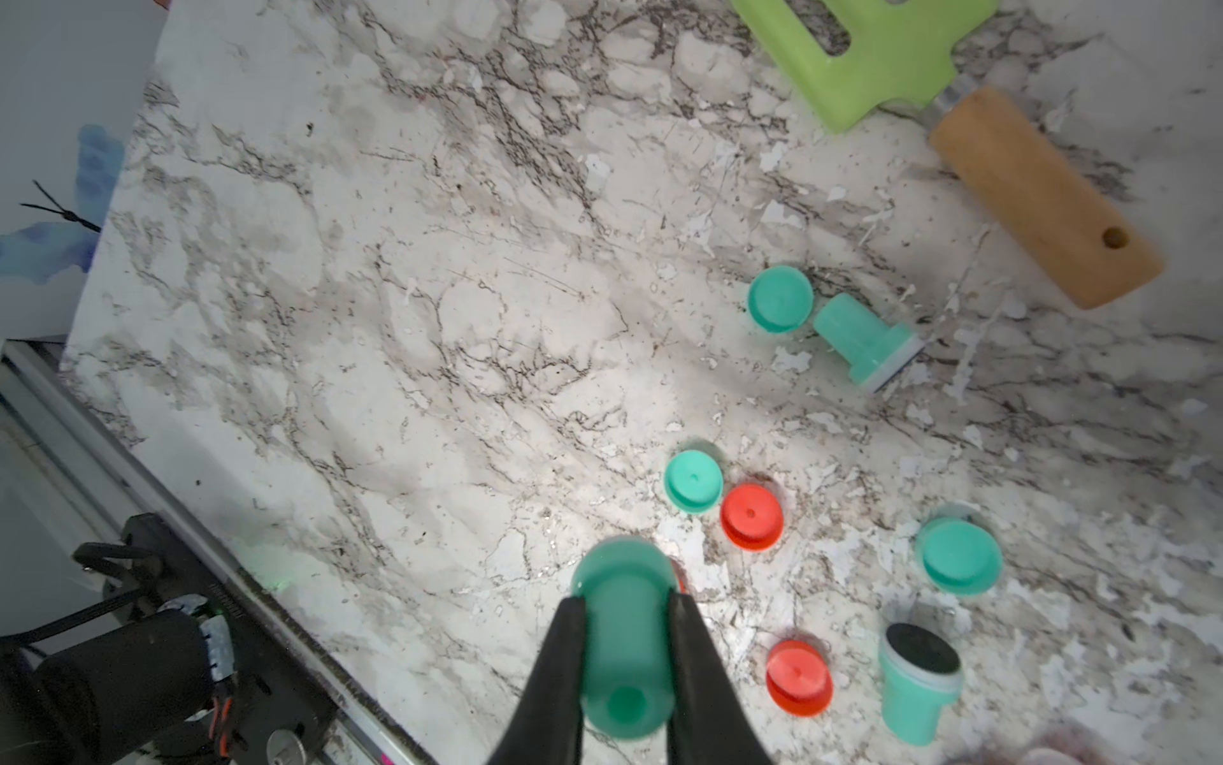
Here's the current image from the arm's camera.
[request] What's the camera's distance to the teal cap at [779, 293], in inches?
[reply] 7.3 in.
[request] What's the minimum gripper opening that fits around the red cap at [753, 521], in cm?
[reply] 2.6 cm.
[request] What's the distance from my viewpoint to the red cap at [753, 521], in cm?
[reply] 19.1 cm.
